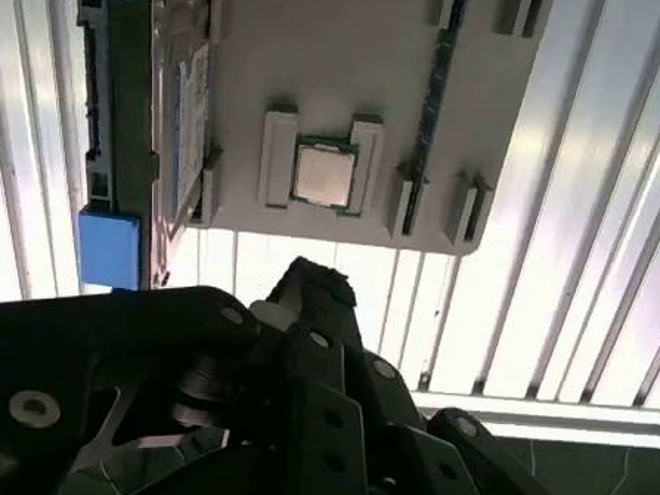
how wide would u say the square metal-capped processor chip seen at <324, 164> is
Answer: 0.032 metres
